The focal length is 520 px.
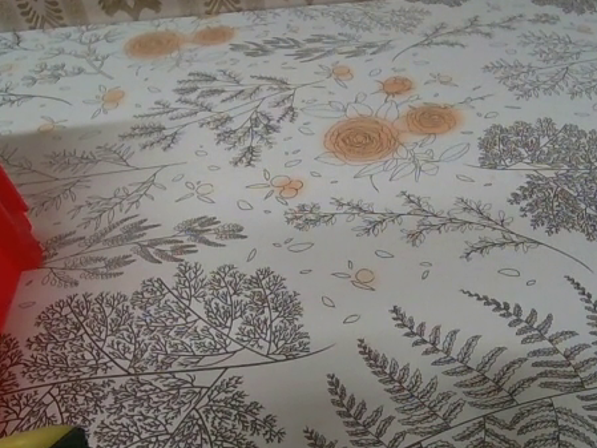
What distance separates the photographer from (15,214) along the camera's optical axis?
0.719 feet

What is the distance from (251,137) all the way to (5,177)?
119 mm

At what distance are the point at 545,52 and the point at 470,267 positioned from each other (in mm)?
193

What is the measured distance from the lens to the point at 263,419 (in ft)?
0.566

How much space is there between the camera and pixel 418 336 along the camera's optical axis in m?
0.189

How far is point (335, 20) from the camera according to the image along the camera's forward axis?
377 mm

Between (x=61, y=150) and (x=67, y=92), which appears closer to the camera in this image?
(x=61, y=150)

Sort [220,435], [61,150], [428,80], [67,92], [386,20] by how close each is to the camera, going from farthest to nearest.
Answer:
[386,20]
[67,92]
[428,80]
[61,150]
[220,435]

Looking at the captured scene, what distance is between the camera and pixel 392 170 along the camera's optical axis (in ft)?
0.841

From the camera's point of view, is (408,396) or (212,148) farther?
(212,148)

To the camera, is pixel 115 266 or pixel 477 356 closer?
pixel 477 356

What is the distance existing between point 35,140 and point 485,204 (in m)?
0.245

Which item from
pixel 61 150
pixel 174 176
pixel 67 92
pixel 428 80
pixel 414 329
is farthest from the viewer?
pixel 67 92

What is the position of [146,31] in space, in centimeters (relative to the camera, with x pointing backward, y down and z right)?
(-38.6, -13.7, -10.8)

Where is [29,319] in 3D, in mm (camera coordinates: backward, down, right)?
(-212, 38, -106)

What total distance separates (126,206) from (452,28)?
0.249m

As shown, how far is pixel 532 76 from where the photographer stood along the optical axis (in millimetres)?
307

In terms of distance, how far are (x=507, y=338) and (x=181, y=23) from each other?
0.322 meters

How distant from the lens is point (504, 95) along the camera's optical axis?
29.6 cm

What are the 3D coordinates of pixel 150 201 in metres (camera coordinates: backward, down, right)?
(-0.256, -0.011, -0.070)

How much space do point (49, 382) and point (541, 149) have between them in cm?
24.4

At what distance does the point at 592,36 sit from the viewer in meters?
0.335

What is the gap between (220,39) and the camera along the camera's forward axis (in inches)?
14.56
